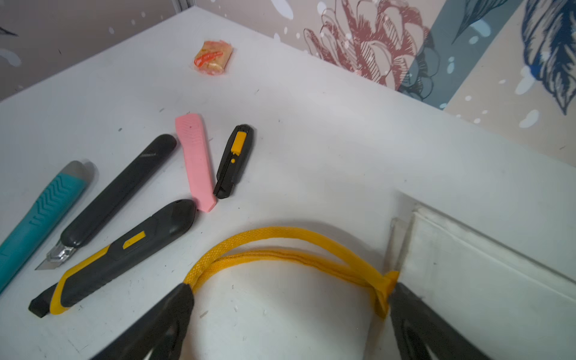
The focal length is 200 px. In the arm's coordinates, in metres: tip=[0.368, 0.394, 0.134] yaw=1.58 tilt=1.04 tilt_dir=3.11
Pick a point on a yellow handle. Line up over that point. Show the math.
Yellow handle: at (358, 273)
Going straight down, the gripper lands at: (280, 306)
Gap right in the picture ≈ 0.077 m
Gap up in the picture ≈ 0.027 m
Picture right, in the arm's axes = (cos(yaw), sin(yaw)) = (cos(1.58), sin(1.58)) = (-0.009, 1.000)
Picture up, in the arm's axes = (-sin(yaw), cos(yaw)) = (-1.000, -0.009)
Move = gap right · picture right + gap up · picture up = 0.077 · (-0.009, 1.000) + 0.027 · (-1.000, -0.009) = (-0.028, 0.077) m
Target = tip + move = (0.368, 0.394) + (-0.028, 0.077) = (0.340, 0.471) m
Length of the move = √((-0.028)² + 0.077²) = 0.082 m
Lined up before the move (within 0.02 m)? 0.082 ≥ 0.02, so no
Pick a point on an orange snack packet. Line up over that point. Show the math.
Orange snack packet: at (211, 60)
Going straight down, the gripper lands at: (280, 306)
Gap right in the picture ≈ -0.131 m
Gap up in the picture ≈ 0.336 m
Picture right, in the arm's axes = (cos(yaw), sin(yaw)) = (cos(1.58), sin(1.58)) = (-0.009, 1.000)
Picture up, in the arm's axes = (-sin(yaw), cos(yaw)) = (-1.000, -0.009)
Move = gap right · picture right + gap up · picture up = -0.131 · (-0.009, 1.000) + 0.336 · (-1.000, -0.009) = (-0.335, -0.134) m
Target = tip + move = (0.368, 0.394) + (-0.335, -0.134) = (0.033, 0.260) m
Length of the move = √((-0.335)² + (-0.134)²) = 0.361 m
Lined up before the move (within 0.02 m)? 0.361 ≥ 0.02, so no
